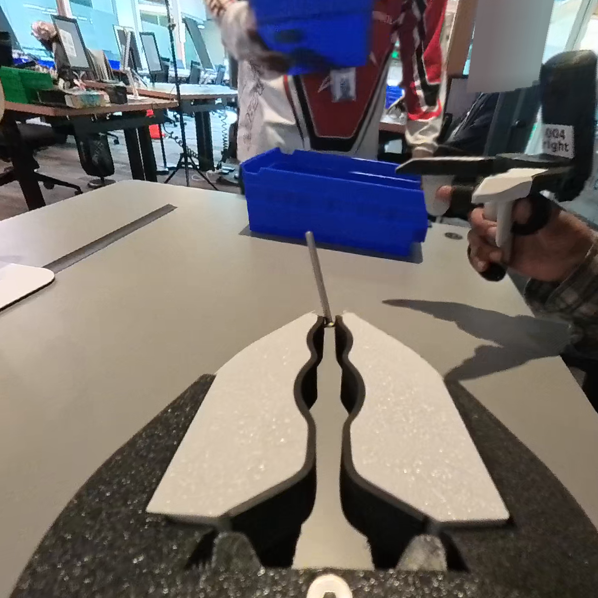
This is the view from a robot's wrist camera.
Measure the point at column 383, row 395 to the point at column 486, row 419, straight line. [inches] Digits only. Answer: 0.9
Measure the point at column 211, row 216 to the point at column 568, row 505, straight line. [inches] Digits only. Answer: 27.4
Measure the point at column 569, row 408 to the point at column 101, row 318, straight line. [inches] Digits only. Answer: 17.7
How far away from the viewer does the point at column 486, row 419 sit, in inches? Digits only. Answer: 3.0
Is the point at column 114, row 324 or the point at column 568, row 505 the nearer one? Answer: point at column 568, row 505
